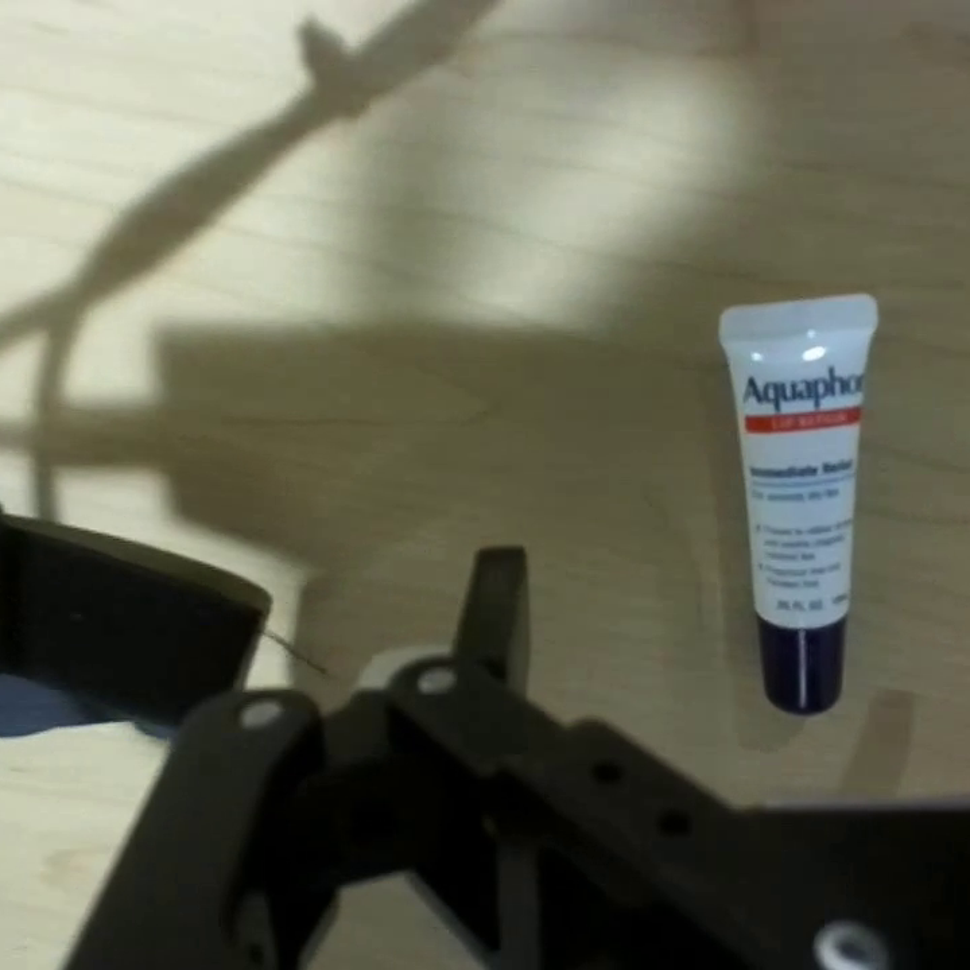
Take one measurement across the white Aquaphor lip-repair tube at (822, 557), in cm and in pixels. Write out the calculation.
Actual span ≈ 8.4 cm
Edge pixels: (795, 301), (837, 700)
Span in pixels = √((837 - 795)² + (700 - 301)²) = 401 px
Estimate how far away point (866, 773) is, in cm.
22.9
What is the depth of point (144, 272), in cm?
19.3
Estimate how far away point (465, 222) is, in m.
0.188
